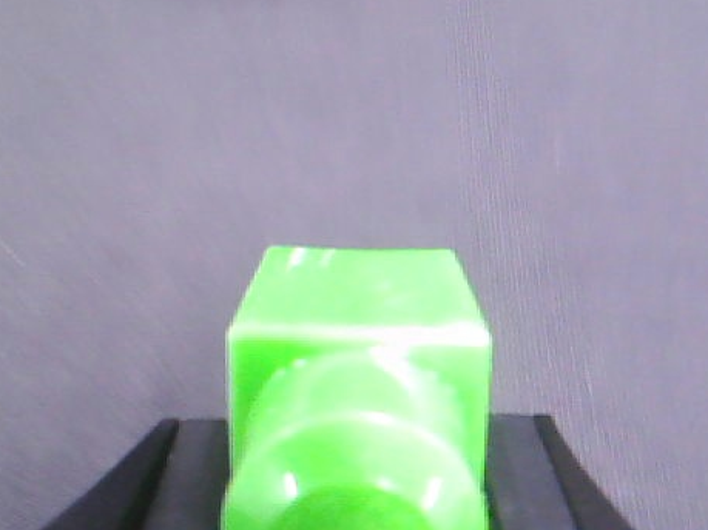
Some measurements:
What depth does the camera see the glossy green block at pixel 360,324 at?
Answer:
About 0.096 metres.
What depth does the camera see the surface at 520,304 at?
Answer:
About 0.310 metres.
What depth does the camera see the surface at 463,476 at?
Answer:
About 0.086 metres.
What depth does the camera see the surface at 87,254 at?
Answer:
About 0.315 metres.
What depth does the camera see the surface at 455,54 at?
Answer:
About 0.384 metres.
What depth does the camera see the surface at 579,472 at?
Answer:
About 0.100 metres.
